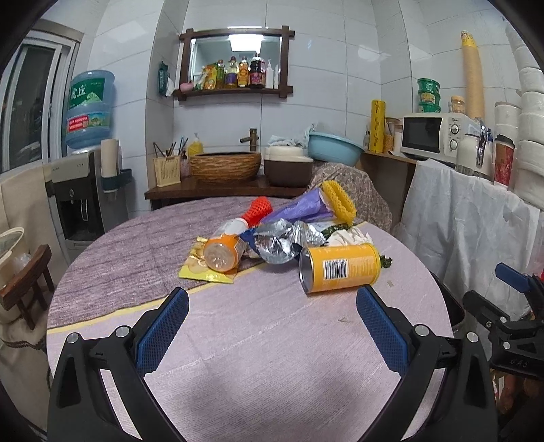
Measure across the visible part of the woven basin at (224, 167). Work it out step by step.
Actual size ≈ 14.1 cm
Opposite edges: (225, 152), (226, 182)
Apparent size = √((226 - 225)² + (182 - 152)²) = 30 px
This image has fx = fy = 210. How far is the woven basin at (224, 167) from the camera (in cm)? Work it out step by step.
Depth = focal length · actual size / apparent size = 210 · 14.1 / 30 = 98.7 cm
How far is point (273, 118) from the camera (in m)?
1.222
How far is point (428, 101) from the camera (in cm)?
73.7
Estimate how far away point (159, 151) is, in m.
0.987
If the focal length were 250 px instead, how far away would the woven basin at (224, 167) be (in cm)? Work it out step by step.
Depth = focal length · actual size / apparent size = 250 · 14.1 / 30 = 117.5 cm
